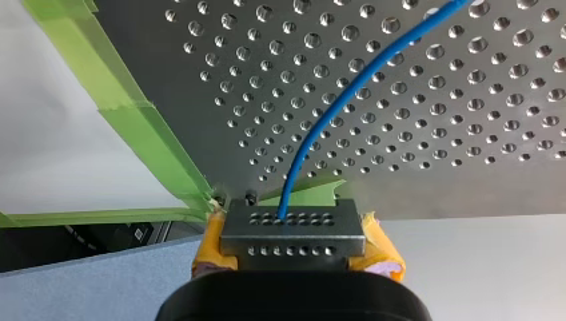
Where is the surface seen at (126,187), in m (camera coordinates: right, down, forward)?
(-0.143, 0.015, 0.363)

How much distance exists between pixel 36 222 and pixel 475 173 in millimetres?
452

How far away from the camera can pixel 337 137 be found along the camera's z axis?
10.56 inches

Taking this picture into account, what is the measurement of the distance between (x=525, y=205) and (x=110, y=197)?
353 millimetres

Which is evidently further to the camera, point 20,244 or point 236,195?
point 20,244

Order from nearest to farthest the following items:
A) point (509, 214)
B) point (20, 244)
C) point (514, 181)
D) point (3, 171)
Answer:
point (514, 181), point (509, 214), point (3, 171), point (20, 244)

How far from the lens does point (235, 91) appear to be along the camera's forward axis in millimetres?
250

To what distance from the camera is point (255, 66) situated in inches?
9.16

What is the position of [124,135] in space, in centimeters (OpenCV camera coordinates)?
(-11.9, -2.7, 30.0)

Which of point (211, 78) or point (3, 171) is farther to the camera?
point (3, 171)

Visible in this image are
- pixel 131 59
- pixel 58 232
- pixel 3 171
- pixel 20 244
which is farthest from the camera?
pixel 58 232

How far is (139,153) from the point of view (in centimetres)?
31.5

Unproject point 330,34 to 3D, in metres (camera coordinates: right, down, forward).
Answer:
(0.024, -0.072, 0.210)

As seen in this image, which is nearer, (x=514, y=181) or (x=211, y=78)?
(x=211, y=78)

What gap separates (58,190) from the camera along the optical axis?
38.8 centimetres

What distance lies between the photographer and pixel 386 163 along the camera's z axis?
28.2 cm

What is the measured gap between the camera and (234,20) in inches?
8.35

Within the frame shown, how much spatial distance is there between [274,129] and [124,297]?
28.0cm

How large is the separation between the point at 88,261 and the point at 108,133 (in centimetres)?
16.9

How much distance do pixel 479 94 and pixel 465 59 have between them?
1.04 inches

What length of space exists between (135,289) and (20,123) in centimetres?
20.1

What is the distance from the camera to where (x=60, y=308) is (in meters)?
0.440

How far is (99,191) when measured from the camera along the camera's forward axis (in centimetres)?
37.7
